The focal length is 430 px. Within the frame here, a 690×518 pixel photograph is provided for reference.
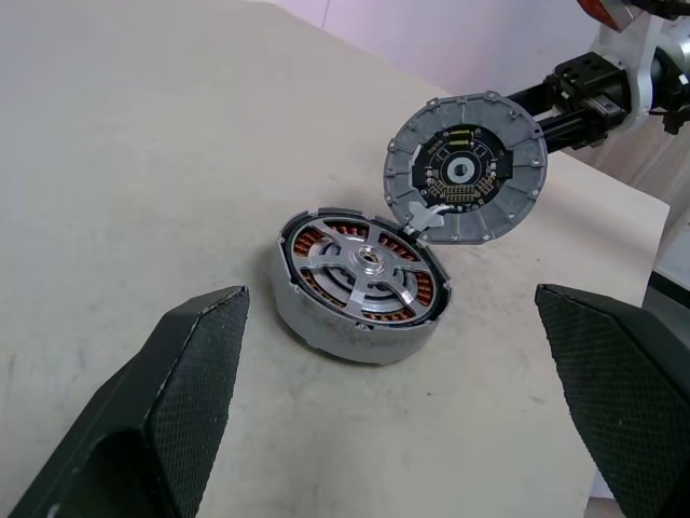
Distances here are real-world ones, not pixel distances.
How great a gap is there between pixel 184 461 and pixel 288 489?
103mm

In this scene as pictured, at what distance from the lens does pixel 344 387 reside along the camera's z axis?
0.20 meters

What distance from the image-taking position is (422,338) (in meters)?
0.21

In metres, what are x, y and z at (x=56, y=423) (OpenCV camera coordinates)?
(-0.104, 0.058, 0.150)

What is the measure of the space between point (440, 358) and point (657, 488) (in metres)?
0.17

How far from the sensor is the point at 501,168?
23.2 cm

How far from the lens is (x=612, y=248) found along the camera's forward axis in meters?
0.41

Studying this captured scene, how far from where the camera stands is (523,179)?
0.23 m

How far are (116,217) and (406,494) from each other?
0.675 ft

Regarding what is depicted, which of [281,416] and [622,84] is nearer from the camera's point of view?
[281,416]

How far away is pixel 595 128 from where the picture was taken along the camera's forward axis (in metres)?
0.27

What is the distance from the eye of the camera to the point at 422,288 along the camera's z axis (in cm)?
22.5

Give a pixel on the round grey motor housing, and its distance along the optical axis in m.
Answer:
[323, 323], 0.196 m

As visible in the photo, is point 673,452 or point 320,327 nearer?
point 673,452

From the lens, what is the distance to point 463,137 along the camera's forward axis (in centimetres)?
23.9

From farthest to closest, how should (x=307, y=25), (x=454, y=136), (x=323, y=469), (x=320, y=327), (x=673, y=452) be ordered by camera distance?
(x=307, y=25) → (x=454, y=136) → (x=320, y=327) → (x=323, y=469) → (x=673, y=452)

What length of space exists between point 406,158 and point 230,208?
116 mm

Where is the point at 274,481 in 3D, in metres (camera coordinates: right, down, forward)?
(-0.027, 0.081, 0.156)
